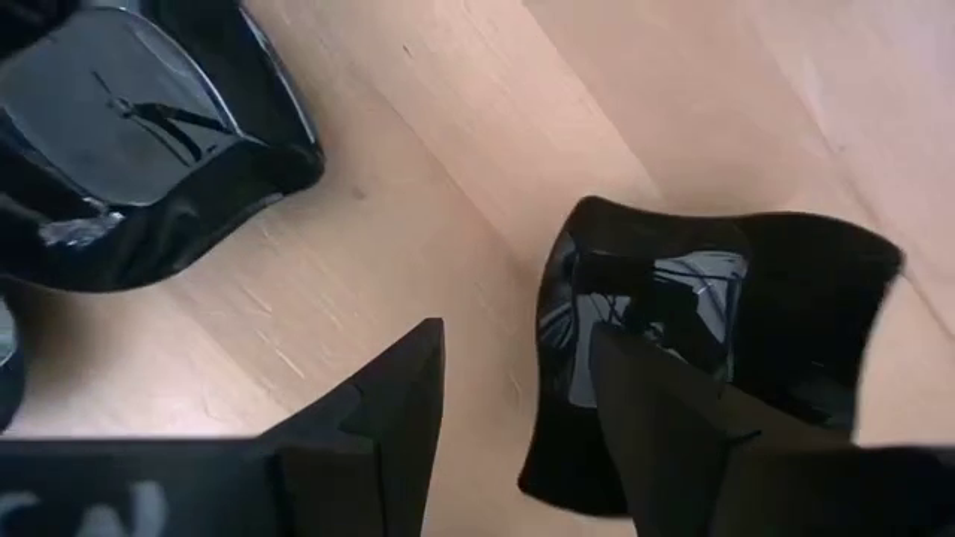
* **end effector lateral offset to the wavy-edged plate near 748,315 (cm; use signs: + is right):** 5.9
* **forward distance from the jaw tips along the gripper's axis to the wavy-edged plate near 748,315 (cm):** 1.6
